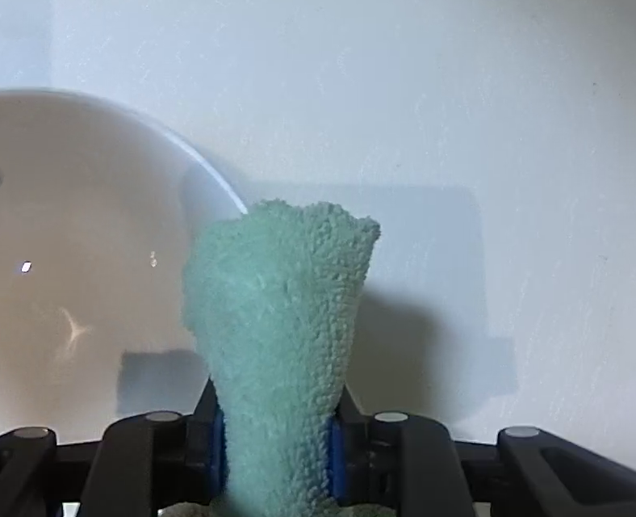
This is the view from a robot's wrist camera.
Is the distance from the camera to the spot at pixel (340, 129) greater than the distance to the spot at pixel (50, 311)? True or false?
True.
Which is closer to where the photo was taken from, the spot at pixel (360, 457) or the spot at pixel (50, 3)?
The spot at pixel (360, 457).
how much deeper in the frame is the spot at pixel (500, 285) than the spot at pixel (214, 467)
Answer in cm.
13.8 centimeters.
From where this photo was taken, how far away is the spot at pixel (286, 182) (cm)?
23.8 centimeters.
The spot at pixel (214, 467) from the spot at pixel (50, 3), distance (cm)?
25.1 centimeters.
